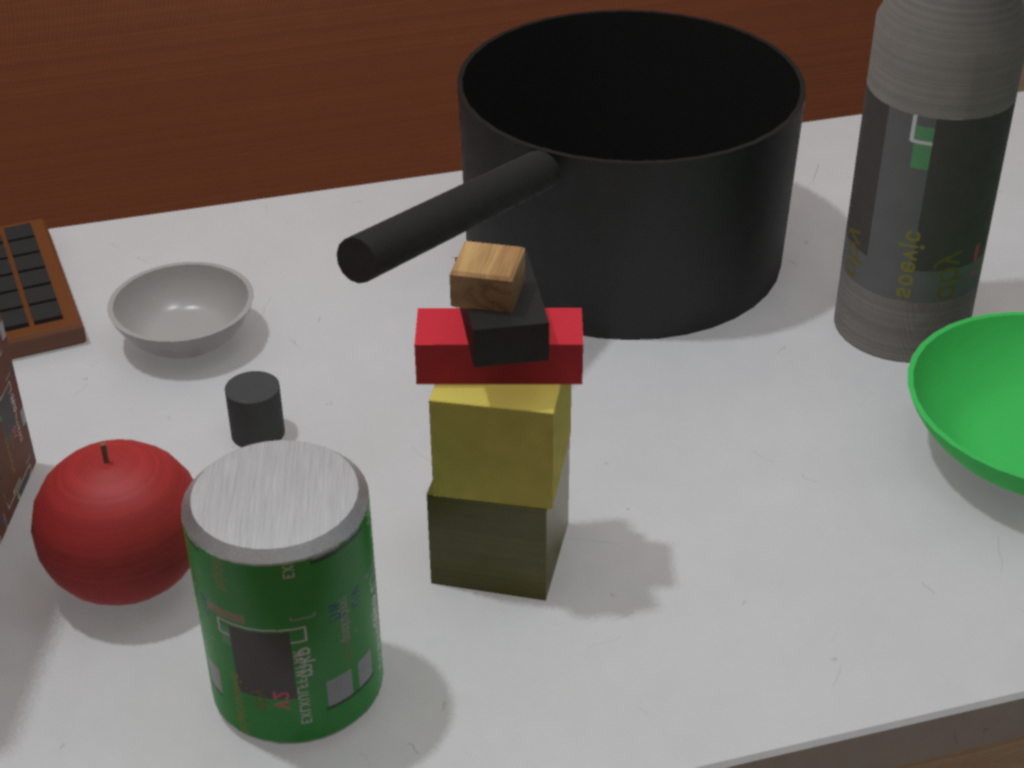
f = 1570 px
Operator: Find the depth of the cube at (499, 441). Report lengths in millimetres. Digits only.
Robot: 675
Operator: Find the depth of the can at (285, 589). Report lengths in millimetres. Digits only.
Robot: 601
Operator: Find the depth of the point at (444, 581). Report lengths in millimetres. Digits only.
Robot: 732
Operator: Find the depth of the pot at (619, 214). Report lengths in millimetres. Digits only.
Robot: 843
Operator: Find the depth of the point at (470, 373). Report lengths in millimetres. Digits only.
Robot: 674
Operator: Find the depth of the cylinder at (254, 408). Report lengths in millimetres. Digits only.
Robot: 800
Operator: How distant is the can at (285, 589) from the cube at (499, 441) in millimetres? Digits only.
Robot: 123
